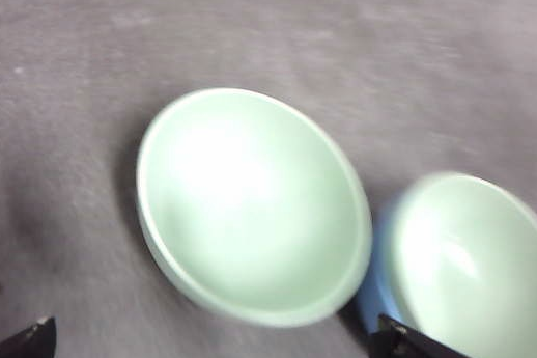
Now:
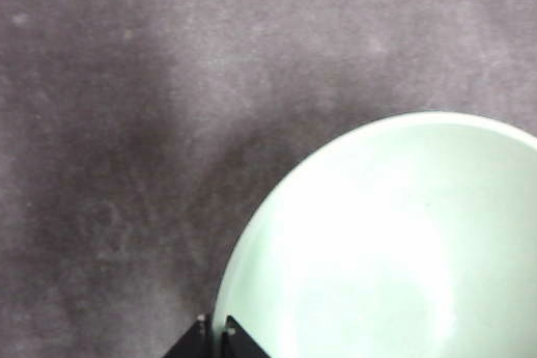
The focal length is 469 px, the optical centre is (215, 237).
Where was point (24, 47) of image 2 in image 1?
[20, 84]
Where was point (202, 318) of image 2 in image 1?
on the gripper
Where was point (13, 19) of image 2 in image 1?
[13, 68]
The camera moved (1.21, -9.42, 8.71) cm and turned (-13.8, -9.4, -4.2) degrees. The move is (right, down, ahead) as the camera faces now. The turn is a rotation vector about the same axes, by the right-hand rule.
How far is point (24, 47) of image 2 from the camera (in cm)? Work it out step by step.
In image 1: (20, 84)
Lens distortion: small
With the camera's turn undone = (20, 84) rotated by (13.8, 9.4, 4.2) degrees = (105, -54)
Shift in y = -54 - 47 = -101 px
Pixels from centre = -54 - 237 = -291 px
Depth = (focal length · move down - pixels from centre · move ahead) / shift = (469 · (-9.42) - (-291) · 8.71) / (-101) = (-4417.98 - (-2534.61)) / (-101) = -1883.37 / (-101) = 18.6 cm
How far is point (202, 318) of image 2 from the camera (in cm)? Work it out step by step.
In image 1: it moves with the camera, so can't triangulate
Depth by eye ≈ 12.9 cm
